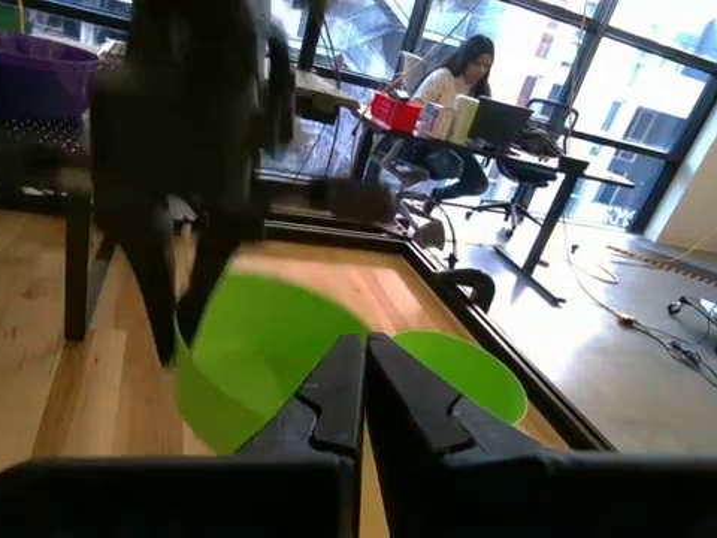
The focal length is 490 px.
- real distance the spot at pixel x=8, y=79 to the spot at pixel x=568, y=374: 2.47 m
- real distance the spot at pixel x=684, y=450 to the spot at pixel x=389, y=360: 2.49 m
- real distance the spot at pixel x=626, y=286 to the spot at pixel x=372, y=112: 2.56 m
